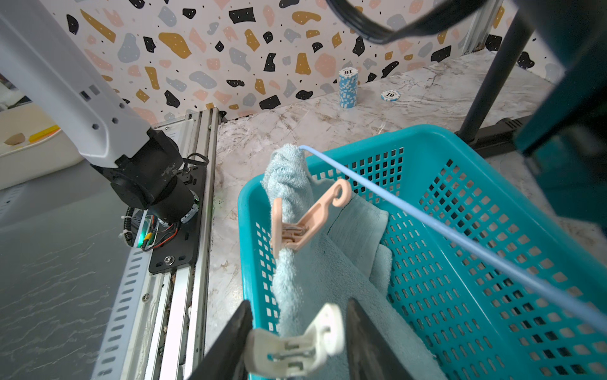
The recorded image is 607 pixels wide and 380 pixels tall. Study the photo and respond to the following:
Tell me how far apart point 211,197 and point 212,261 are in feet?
0.39

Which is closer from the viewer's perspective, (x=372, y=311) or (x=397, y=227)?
(x=372, y=311)

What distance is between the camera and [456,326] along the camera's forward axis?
0.23 meters

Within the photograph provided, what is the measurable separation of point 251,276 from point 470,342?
0.23m

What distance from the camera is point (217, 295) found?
290 mm

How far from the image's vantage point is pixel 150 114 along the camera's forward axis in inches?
22.23

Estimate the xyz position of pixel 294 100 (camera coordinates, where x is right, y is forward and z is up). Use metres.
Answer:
(-0.013, 0.614, 0.237)

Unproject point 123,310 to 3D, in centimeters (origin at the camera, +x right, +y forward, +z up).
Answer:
(-24.5, 29.6, -15.8)

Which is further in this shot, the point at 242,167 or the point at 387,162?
the point at 242,167

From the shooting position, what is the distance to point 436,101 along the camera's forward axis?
45.6 cm

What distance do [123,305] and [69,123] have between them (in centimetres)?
23.3

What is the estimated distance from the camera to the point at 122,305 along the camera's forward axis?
301mm

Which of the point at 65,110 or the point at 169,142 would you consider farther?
the point at 169,142

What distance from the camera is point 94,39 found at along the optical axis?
44.1cm

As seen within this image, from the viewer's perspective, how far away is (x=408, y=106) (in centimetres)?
45.8

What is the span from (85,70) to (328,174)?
0.27 metres

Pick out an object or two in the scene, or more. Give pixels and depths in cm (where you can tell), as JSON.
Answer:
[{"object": "teal basket", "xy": [476, 296], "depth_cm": 23.6}, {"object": "pale blue towel", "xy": [290, 171]}]

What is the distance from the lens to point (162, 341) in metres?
0.27
